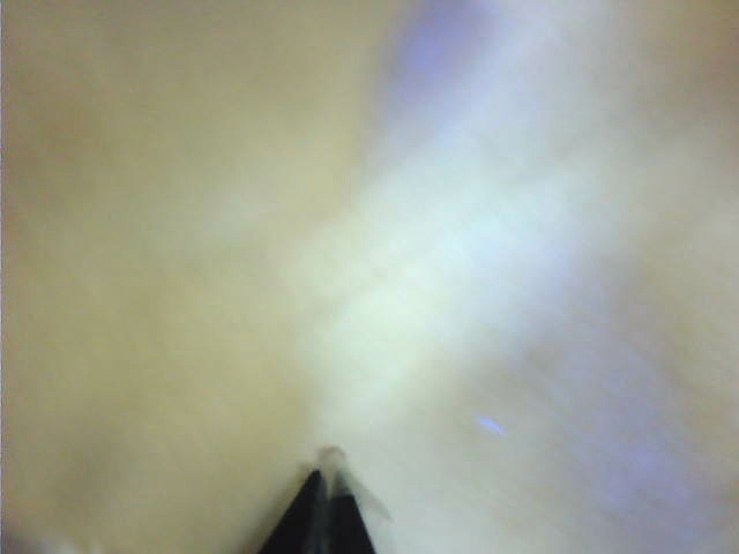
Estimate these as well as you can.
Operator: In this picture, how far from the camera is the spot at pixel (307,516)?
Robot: That's 8.1cm.
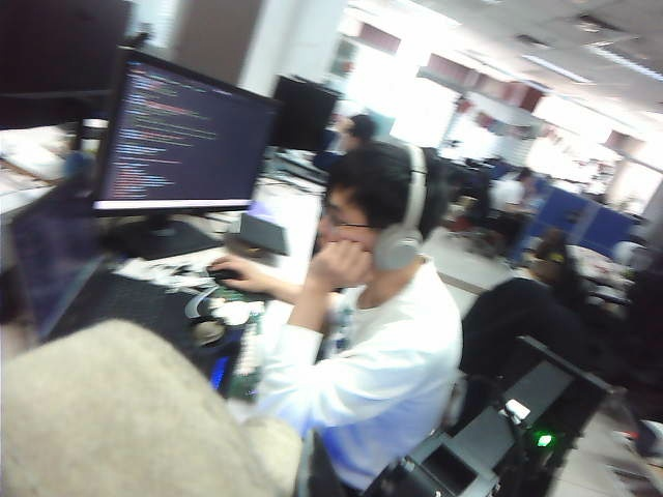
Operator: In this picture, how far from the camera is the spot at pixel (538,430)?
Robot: That's 38.9cm.
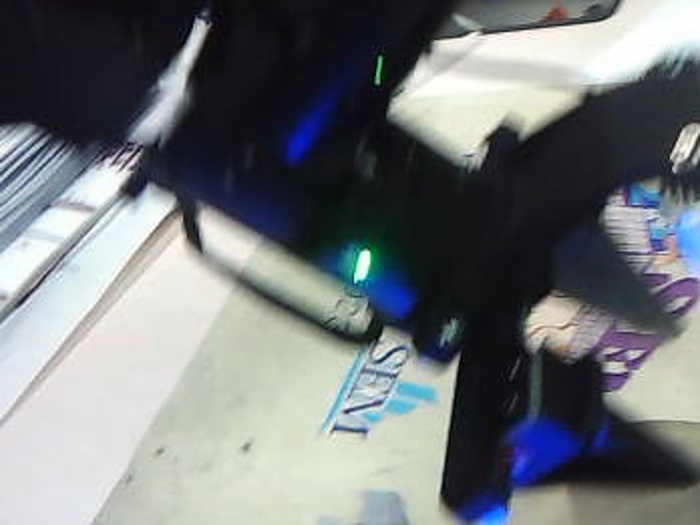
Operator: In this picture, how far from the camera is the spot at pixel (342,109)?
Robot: That's 25.9cm.
